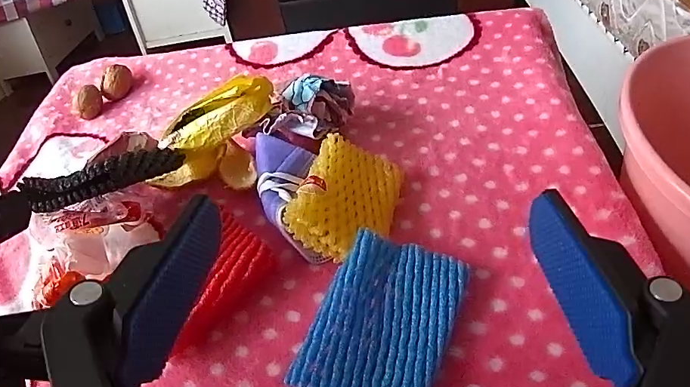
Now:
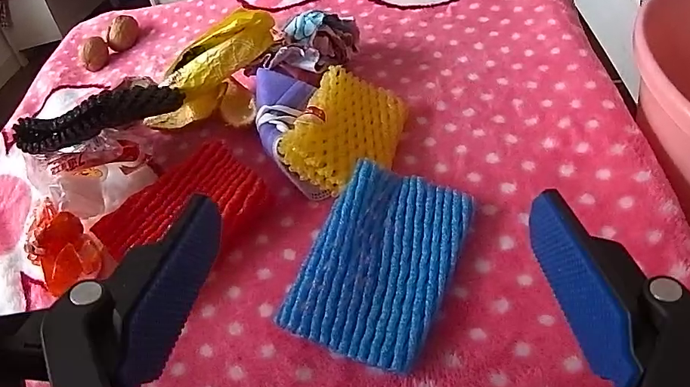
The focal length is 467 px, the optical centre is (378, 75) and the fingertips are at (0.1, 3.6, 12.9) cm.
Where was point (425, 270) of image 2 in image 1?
[424, 333]
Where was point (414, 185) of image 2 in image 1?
[412, 252]
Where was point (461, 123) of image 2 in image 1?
[454, 189]
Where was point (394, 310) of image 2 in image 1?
[396, 371]
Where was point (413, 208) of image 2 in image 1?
[411, 275]
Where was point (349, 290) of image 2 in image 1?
[354, 352]
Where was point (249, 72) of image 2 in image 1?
[247, 134]
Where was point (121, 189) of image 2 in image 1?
[122, 244]
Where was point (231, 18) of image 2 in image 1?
[231, 83]
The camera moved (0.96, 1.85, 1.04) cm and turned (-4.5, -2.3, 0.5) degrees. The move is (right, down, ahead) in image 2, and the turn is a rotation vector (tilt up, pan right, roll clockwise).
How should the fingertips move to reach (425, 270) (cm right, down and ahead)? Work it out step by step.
Same point in image 1: (424, 333)
Lens distortion: too large to triangulate
Depth ≈ 17.6 cm
Right of the camera ≈ 1.9 cm
Down from the camera ≈ 7.9 cm
From the fingertips = (right, down, depth) - fingertips = (1.9, 7.9, 17.6) - (0.1, 3.6, 12.9) = (1.8, 4.3, 4.7) cm
Between the fingers? no
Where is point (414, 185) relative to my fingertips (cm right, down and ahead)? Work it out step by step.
Same point in image 1: (412, 252)
Lens distortion: too large to triangulate
Depth ≈ 20.9 cm
Right of the camera = (x - centre x) · depth / focal length = (414 - 378) · 20.9 / 467 = 1.6 cm
Down from the camera = (y - centre y) · depth / focal length = (185 - 75) · 20.9 / 467 = 4.9 cm
From the fingertips = (right, down, depth) - fingertips = (1.6, 4.9, 20.9) - (0.1, 3.6, 12.9) = (1.5, 1.3, 8.0) cm
Between the fingers? no
